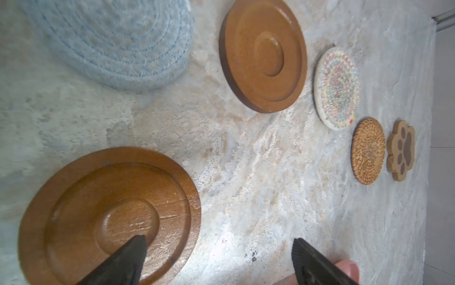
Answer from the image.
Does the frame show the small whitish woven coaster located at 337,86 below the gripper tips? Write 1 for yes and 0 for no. 0.
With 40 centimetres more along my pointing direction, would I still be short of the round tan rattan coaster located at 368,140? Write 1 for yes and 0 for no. 0
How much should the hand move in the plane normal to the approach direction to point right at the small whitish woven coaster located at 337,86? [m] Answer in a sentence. The sideways and vertical offset from the gripper's axis to the small whitish woven coaster located at 337,86 is 0.168 metres to the right and 0.063 metres up.
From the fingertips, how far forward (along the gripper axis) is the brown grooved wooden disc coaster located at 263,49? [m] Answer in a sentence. The fingertips would draw even with the brown grooved wooden disc coaster located at 263,49 after a forward move of 0.130 metres.
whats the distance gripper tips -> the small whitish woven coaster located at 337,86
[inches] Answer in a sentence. The distance from the fingertips to the small whitish woven coaster located at 337,86 is 9.9 inches.
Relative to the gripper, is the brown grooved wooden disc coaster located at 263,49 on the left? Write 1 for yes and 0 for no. 0
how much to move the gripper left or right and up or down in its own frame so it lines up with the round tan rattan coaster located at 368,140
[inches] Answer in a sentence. To center the round tan rattan coaster located at 368,140 on the tool axis, the gripper moves 10.2 inches to the right and 0.8 inches down.
